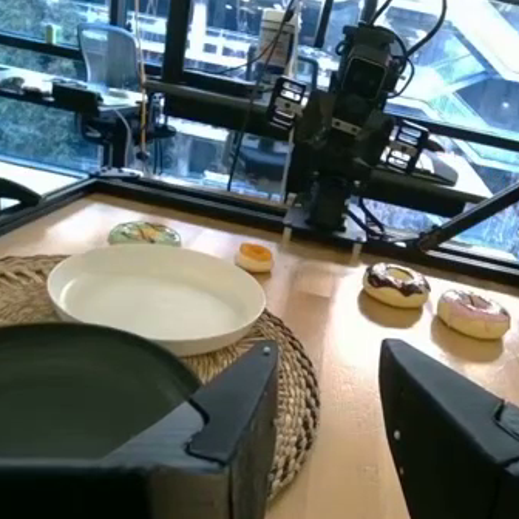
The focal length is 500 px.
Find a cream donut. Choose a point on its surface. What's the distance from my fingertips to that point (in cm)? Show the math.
Where the fingertips would meet: at (333, 365), depth ≈ 11.0 cm
Cream donut: at (470, 312), depth ≈ 55.8 cm
Forward = object depth - fingertip depth = 55.8 - 11.0 = 44.8 cm
Right of the fingertips ≈ 19.4 cm
Down from the fingertips ≈ 2.0 cm
Total distance = √(forward² + right² + down²) = √(44.8² + 19.4² + 2.0²) = 48.9 cm
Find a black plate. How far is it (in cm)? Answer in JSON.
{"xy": [33, 390], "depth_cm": 32.6}
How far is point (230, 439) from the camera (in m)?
0.063
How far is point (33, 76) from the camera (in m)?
2.207
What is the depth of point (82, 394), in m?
0.334
